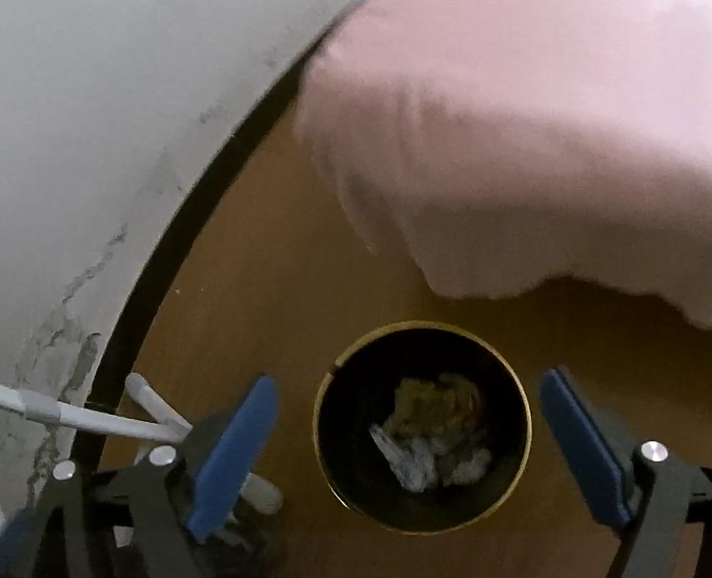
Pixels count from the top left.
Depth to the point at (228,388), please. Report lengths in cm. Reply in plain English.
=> Around 76.0 centimeters.
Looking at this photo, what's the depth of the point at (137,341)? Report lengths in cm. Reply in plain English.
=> Close to 87.9 centimeters.
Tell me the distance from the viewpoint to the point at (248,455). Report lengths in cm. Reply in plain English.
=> Looks like 9.5 centimeters.
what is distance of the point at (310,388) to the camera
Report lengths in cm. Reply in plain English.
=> About 70.7 centimeters.
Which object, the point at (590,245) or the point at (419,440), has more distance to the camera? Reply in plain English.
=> Looks like the point at (419,440).
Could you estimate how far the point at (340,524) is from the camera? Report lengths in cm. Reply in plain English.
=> Looks like 59.1 centimeters.
